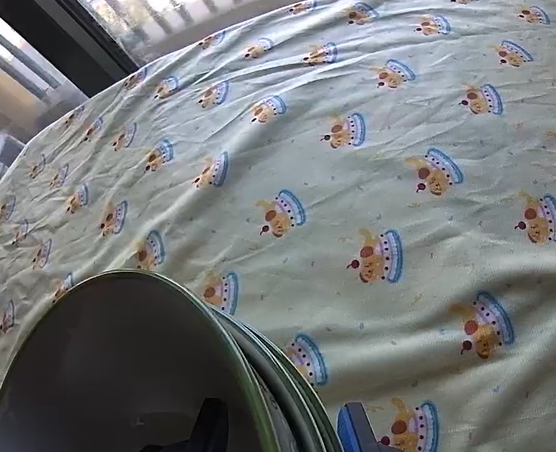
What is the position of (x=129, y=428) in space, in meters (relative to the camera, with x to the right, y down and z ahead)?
(-0.056, 0.072, 0.126)

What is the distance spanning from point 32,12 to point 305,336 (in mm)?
643

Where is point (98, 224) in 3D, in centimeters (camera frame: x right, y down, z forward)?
(-18.3, -0.8, 38.4)

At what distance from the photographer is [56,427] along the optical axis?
0.384 feet

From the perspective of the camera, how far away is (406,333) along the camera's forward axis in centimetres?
22.4

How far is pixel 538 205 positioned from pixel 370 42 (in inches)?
8.94

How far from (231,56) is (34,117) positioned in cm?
242.9

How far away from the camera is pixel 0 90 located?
2019 mm

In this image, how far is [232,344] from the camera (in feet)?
0.28

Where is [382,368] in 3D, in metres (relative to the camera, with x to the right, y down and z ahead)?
(0.062, 0.082, 0.219)

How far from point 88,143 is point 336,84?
315mm

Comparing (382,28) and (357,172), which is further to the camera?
(382,28)

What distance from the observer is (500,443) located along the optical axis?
173 mm

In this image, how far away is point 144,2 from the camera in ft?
1.96

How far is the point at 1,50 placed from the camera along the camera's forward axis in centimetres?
187.4

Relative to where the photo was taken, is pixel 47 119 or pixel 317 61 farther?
pixel 47 119

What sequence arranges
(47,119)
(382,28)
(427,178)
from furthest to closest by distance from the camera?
(47,119)
(382,28)
(427,178)

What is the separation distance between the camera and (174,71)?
461 mm

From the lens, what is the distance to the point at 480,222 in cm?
24.0

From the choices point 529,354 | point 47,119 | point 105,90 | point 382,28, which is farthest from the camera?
point 47,119

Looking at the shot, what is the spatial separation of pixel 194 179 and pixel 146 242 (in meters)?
0.07

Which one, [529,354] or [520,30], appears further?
[520,30]

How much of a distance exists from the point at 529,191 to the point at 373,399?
0.18 metres
